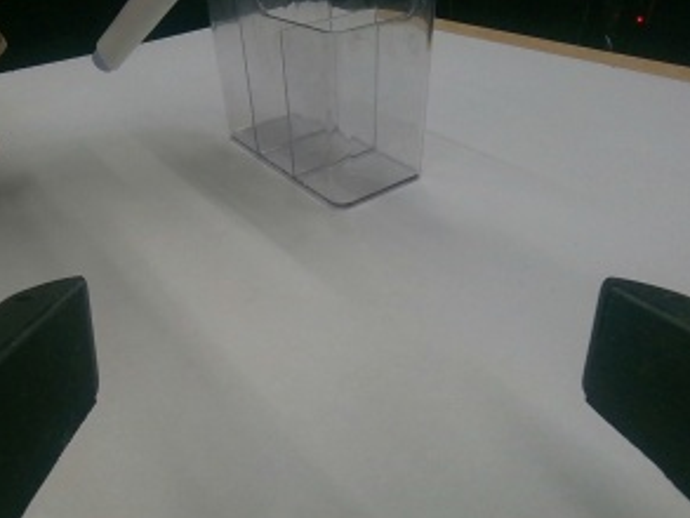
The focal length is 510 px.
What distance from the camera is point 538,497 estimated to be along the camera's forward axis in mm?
145

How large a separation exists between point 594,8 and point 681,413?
6.794 ft

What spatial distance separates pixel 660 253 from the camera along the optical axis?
23.6cm

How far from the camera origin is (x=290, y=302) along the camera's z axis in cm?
20.8

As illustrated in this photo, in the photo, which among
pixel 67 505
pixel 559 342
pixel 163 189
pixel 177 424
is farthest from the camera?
pixel 163 189

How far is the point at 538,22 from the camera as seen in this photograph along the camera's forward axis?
5.510 feet

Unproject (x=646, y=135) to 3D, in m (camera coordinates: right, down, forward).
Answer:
(0.180, -0.074, 0.330)

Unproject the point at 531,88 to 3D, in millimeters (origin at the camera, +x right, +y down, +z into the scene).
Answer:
(137, -128, 400)

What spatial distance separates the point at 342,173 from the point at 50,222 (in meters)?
0.158

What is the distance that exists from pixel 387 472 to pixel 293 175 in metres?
0.178

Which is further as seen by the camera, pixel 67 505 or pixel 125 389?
pixel 125 389

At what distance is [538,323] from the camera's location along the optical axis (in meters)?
0.200

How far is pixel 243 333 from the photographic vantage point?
194mm

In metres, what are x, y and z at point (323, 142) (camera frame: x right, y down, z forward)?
(-0.011, -0.055, 0.244)

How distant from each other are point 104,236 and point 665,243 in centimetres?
26.1

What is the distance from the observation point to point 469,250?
23.8cm

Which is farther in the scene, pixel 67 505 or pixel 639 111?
pixel 639 111

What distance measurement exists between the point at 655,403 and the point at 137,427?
0.140 metres

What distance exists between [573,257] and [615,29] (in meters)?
2.024

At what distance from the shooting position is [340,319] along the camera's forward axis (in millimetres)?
201

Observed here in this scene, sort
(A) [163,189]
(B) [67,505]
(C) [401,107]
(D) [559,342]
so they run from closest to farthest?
(B) [67,505] → (D) [559,342] → (C) [401,107] → (A) [163,189]

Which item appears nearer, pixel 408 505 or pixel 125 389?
pixel 408 505

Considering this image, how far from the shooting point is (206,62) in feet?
1.613
